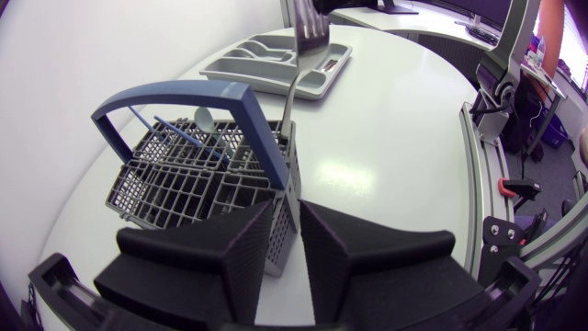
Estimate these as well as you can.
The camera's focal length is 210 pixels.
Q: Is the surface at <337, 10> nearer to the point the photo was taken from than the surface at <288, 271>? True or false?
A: False.
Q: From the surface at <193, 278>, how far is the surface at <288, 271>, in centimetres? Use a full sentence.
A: The direct distance between the surface at <193, 278> and the surface at <288, 271> works out to 22.7 cm.
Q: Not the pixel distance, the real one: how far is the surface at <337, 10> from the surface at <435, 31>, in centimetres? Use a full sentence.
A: The real-world distance between the surface at <337, 10> and the surface at <435, 31> is approximately 60.1 cm.
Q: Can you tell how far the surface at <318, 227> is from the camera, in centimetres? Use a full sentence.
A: The range from the camera to the surface at <318, 227> is 6.7 cm.
